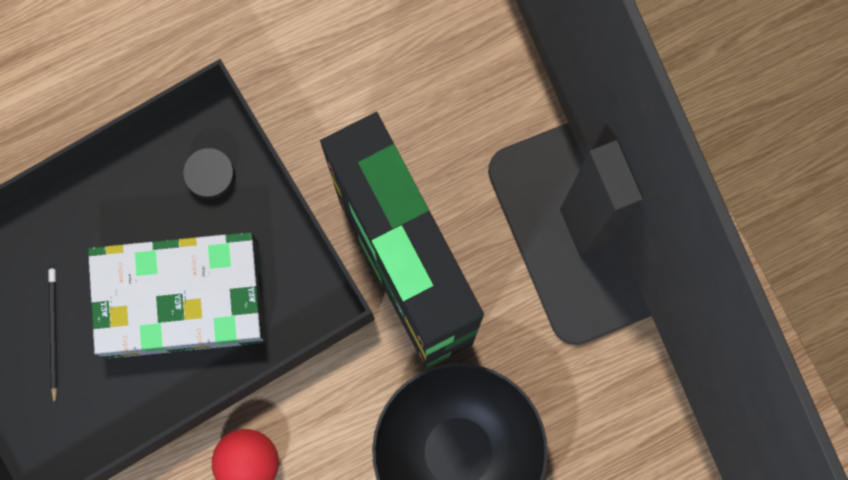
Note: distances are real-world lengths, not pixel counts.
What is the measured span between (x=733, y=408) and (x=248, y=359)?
51.6 cm

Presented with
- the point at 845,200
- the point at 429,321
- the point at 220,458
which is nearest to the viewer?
the point at 429,321

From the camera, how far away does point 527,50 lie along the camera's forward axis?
1.50 m

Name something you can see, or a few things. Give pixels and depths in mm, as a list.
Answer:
- box [176,295]: 1389 mm
- cylinder [209,174]: 1444 mm

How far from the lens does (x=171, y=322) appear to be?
1.39 meters

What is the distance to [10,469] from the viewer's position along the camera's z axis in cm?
142.1

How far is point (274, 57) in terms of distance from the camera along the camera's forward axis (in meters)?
1.49

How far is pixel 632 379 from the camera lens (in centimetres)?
143.8

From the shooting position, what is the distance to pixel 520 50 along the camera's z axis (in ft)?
4.90

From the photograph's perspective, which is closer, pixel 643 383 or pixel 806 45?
pixel 643 383

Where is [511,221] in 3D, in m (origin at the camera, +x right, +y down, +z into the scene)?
(0.091, -0.019, 1.455)

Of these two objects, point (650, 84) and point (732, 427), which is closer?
point (650, 84)

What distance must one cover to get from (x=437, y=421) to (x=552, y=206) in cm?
25.1

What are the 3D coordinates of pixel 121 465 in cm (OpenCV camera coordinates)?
(-29.7, 22.1, 137.8)

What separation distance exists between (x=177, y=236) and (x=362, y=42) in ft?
0.93

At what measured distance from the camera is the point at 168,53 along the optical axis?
1.50 metres

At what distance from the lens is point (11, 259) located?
4.776 ft

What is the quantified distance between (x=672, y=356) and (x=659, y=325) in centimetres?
3.1
